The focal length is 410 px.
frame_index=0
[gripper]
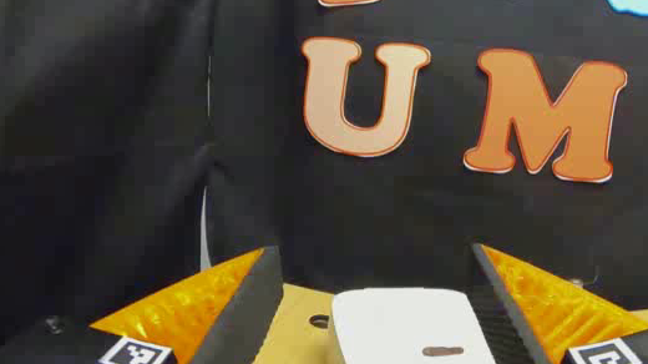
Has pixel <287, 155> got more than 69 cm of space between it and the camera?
Yes.
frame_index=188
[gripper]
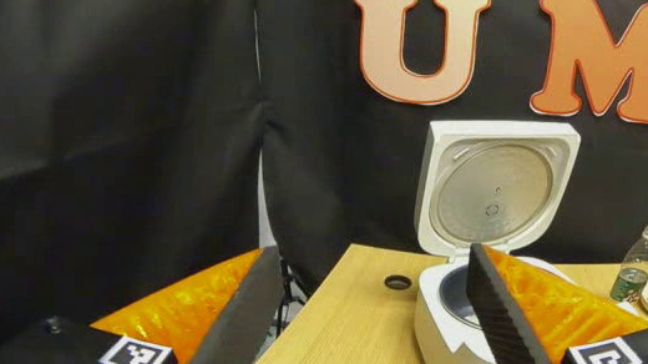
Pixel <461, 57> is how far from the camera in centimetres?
81.6
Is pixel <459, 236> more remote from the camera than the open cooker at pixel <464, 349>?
Yes.
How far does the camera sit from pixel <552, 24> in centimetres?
69.9
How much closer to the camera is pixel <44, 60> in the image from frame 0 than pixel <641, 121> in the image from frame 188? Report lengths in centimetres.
12.2
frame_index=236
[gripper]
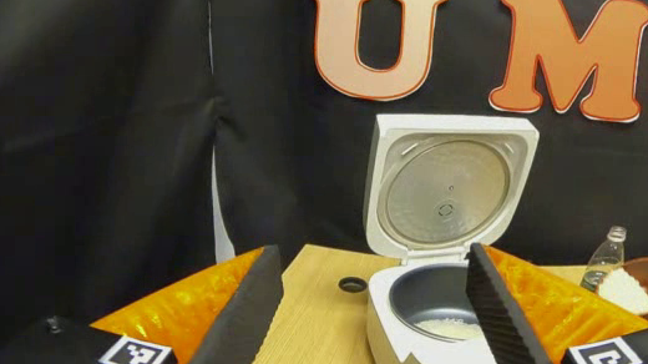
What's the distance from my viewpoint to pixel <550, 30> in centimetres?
69.1
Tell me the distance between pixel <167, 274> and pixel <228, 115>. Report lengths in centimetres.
50.7
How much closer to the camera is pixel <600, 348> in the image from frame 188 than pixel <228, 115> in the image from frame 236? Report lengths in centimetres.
96.4
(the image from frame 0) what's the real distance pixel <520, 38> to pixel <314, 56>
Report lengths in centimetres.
51.3
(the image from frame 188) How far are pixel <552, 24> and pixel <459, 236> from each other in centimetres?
56.7
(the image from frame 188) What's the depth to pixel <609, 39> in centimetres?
65.7
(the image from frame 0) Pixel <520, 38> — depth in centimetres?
77.7
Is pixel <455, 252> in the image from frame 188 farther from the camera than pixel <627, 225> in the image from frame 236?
No.
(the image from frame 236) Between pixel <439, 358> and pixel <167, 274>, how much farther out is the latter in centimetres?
60.4
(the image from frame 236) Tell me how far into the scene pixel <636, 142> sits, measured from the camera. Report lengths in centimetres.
71.6
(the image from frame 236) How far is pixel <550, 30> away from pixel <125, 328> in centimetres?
89.5
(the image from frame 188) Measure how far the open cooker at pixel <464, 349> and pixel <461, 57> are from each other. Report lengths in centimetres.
70.2
